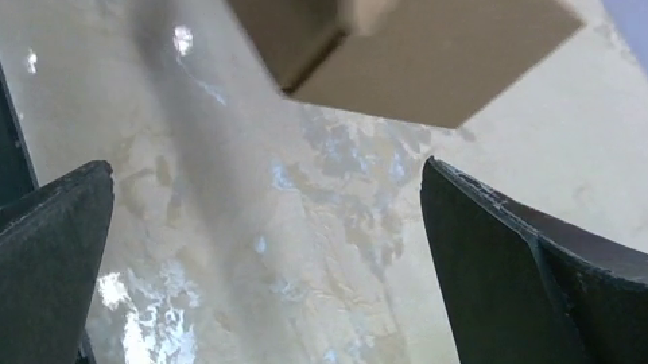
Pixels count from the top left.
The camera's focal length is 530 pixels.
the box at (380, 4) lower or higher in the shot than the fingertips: Higher
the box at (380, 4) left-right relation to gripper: Right
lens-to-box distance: 10.6 centimeters
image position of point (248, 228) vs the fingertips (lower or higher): Lower
